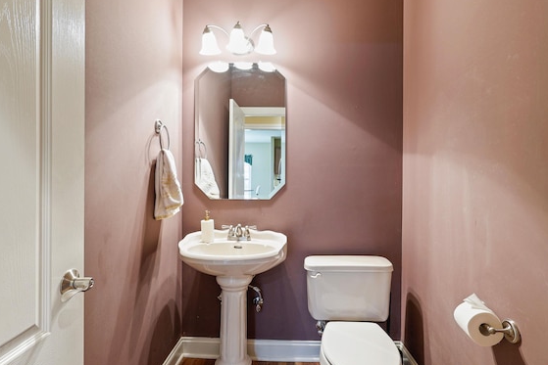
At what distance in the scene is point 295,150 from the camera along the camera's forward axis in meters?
1.88

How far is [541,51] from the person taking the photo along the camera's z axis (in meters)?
0.82

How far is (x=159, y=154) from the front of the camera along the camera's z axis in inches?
60.2

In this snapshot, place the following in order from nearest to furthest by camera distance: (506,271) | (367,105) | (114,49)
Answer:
(506,271), (114,49), (367,105)

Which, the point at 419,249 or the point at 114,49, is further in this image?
the point at 419,249

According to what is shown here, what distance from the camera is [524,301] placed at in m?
0.87

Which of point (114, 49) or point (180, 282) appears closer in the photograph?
point (114, 49)

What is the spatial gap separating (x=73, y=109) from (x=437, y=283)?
5.21 feet

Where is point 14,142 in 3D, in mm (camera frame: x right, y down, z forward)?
(-478, -74, 542)

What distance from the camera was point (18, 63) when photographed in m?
0.55

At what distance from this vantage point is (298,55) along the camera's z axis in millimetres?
1865

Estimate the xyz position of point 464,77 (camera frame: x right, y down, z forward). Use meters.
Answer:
(0.78, -0.43, 1.19)

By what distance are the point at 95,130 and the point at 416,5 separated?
1782mm

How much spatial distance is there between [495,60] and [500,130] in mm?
252

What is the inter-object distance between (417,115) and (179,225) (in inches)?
62.0

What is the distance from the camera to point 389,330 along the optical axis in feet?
6.12

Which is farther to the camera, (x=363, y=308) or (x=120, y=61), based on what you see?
(x=363, y=308)

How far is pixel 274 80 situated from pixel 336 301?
1.39 m

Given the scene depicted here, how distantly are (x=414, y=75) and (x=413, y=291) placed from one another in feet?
4.10

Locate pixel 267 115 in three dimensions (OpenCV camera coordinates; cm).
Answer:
(-4, -43, 189)

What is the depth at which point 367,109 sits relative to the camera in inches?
72.6

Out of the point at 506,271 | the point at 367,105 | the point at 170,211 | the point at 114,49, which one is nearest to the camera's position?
the point at 506,271

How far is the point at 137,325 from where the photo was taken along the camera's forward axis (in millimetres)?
1368
